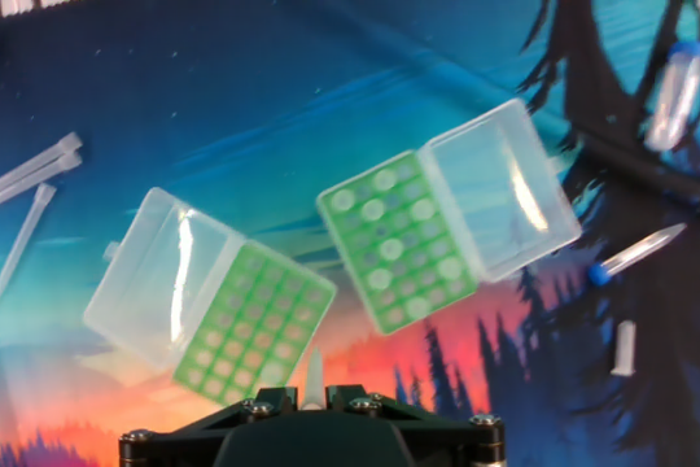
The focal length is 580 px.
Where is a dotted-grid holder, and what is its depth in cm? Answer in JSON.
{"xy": [408, 270], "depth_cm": 46.6}
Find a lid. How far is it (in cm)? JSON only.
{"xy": [501, 196], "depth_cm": 59.9}
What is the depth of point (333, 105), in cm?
59.4
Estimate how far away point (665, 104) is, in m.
0.587
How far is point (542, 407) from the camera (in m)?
0.609
